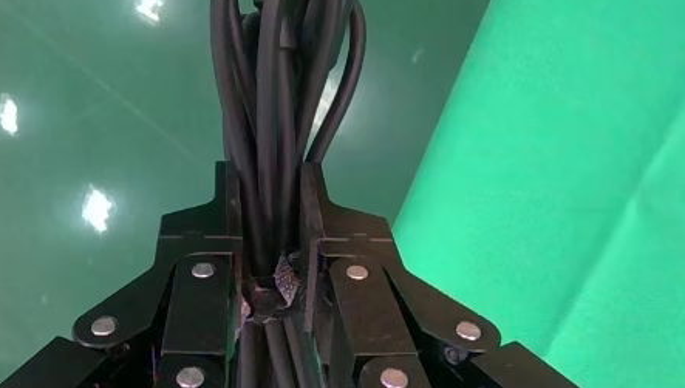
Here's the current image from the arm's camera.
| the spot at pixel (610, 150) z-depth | 37 centimetres |
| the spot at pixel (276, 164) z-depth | 15 centimetres |
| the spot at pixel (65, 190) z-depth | 72 centimetres |
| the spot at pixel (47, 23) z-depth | 69 centimetres |
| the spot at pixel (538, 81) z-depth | 39 centimetres |
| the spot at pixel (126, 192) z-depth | 64 centimetres |
